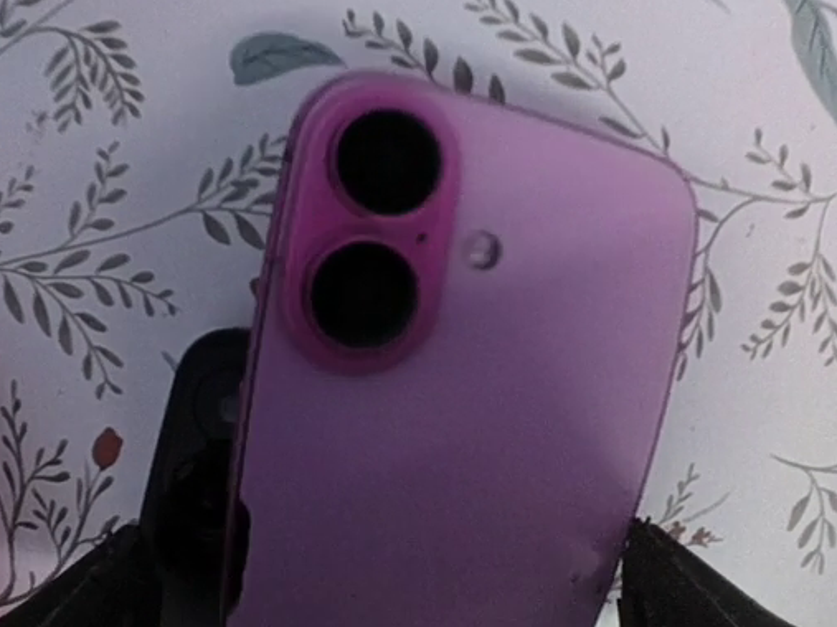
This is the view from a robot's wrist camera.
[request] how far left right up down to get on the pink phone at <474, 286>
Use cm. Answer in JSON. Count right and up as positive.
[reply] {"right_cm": 1.3, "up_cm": 5.0}
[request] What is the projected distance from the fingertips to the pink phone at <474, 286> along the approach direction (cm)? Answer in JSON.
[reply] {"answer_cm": 1.3}
